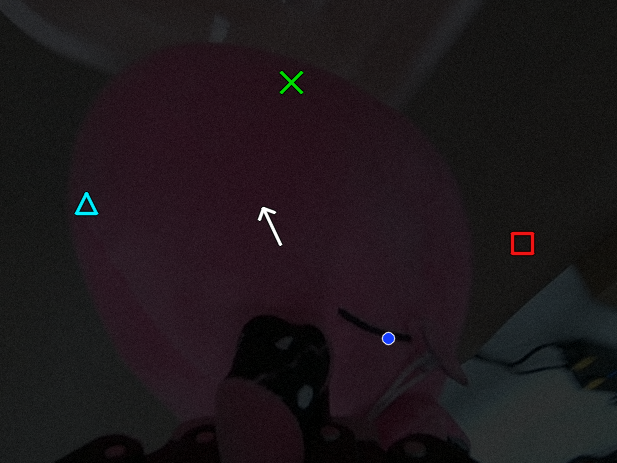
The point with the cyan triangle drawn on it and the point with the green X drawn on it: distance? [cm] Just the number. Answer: 10.2
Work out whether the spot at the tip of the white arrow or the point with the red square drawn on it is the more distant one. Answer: point with the red square drawn on it
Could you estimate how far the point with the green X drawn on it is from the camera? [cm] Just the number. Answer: 23.0
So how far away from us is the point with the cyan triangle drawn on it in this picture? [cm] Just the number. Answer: 20.3
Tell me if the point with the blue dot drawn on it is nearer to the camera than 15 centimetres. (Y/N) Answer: N
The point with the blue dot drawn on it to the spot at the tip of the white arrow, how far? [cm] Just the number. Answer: 7.2
